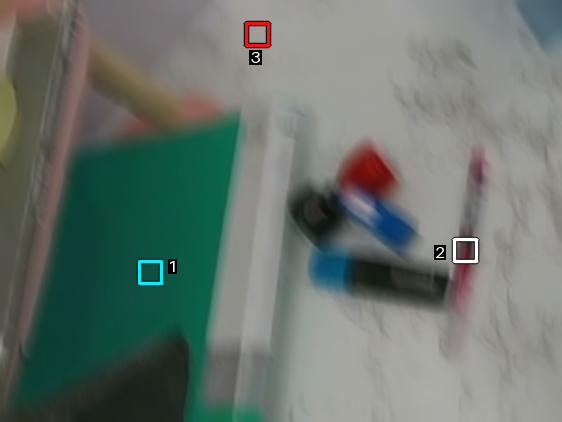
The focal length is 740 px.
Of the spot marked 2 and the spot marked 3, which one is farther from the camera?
The spot marked 3
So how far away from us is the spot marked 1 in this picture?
0.595 m
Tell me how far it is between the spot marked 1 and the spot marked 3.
0.238 m
